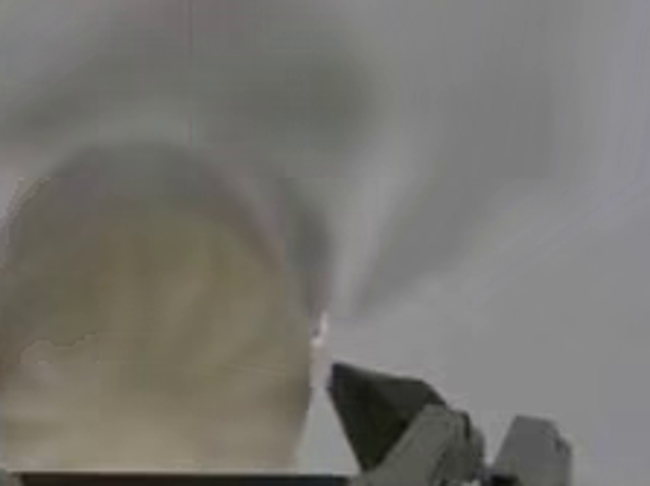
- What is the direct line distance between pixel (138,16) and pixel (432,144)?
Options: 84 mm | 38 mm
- 84 mm
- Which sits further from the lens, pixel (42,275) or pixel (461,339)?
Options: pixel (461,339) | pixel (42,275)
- pixel (461,339)
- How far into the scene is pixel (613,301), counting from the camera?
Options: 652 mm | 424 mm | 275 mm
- 275 mm
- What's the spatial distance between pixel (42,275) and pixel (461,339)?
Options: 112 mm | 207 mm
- 112 mm
